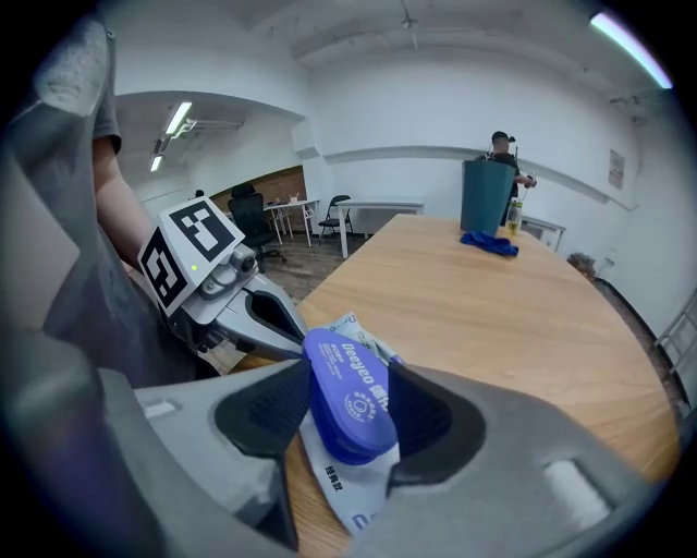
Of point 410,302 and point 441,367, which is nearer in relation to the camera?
point 441,367

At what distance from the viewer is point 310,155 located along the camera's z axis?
2.301 m

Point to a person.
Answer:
(500, 147)

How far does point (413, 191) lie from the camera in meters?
2.213

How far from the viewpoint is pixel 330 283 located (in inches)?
12.77

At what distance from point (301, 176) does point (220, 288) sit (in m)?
3.337

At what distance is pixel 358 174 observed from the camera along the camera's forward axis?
7.816 feet

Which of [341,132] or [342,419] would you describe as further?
[341,132]

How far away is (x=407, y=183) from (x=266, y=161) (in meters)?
2.794

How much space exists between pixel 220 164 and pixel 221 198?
93.6 centimetres

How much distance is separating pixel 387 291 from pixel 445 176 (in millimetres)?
2553

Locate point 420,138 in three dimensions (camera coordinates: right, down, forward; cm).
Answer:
(93.8, -190.2, 170.7)

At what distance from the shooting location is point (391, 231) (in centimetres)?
62.4

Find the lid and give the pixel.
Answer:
(352, 393)

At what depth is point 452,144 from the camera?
1586 millimetres

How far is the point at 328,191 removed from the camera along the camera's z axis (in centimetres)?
264.1

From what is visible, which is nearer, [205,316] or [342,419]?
[342,419]

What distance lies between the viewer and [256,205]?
6.737 ft

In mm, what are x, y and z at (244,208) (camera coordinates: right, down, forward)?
(-1509, -1014, 1980)
